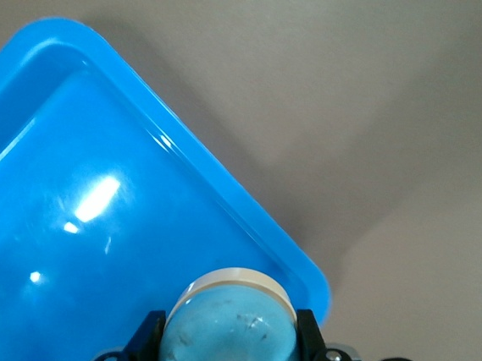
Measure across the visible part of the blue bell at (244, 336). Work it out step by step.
Actual size ≈ 5.4 cm
Endpoints: (162, 336), (296, 336)
Apparent size = 296 - 162 = 134 px
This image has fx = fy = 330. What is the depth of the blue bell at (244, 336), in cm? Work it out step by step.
Depth = focal length × actual size / apparent size = 330 × 5.4 / 134 = 13.3 cm
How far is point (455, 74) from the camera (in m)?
0.22
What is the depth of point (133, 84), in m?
0.19
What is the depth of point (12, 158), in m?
0.22
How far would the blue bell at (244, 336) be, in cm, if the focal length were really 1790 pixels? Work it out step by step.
Depth = focal length × actual size / apparent size = 1790 × 5.4 / 134 = 72.1 cm
